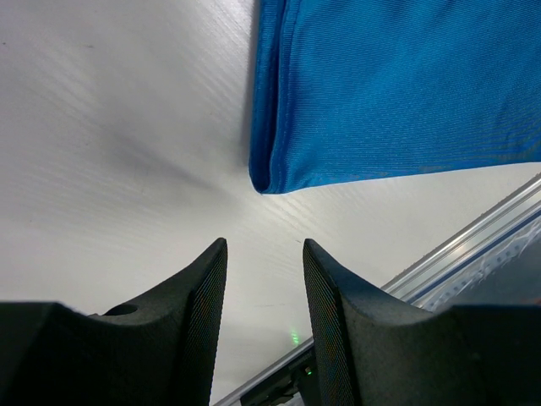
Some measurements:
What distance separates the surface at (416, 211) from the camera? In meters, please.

~0.246 m

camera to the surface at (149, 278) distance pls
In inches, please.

~7.6 in

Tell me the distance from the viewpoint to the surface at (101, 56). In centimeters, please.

~11.0 cm

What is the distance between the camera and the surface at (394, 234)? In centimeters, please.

~25.9 cm

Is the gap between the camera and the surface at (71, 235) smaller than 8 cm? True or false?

false

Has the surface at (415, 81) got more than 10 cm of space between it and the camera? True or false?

true

